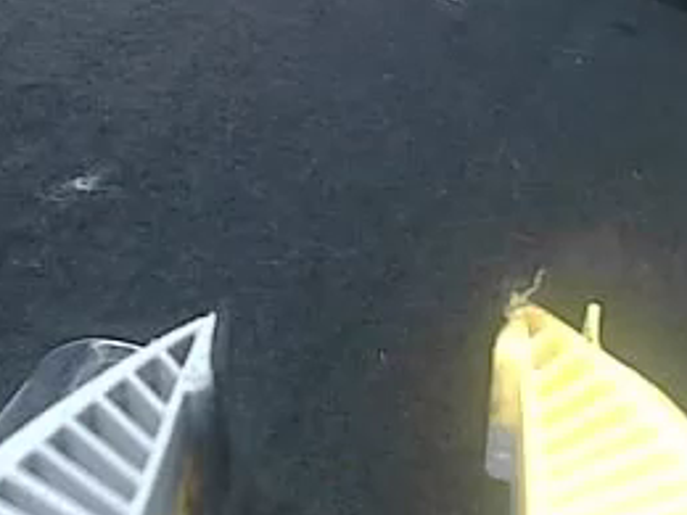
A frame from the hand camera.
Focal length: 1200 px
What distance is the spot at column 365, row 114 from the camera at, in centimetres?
31.8
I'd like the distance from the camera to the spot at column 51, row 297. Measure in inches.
9.8
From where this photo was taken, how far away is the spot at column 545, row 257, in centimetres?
30.1
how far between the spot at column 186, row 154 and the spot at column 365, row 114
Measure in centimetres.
5.5
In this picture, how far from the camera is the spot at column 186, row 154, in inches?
11.3
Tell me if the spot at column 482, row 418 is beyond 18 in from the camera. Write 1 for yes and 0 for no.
0
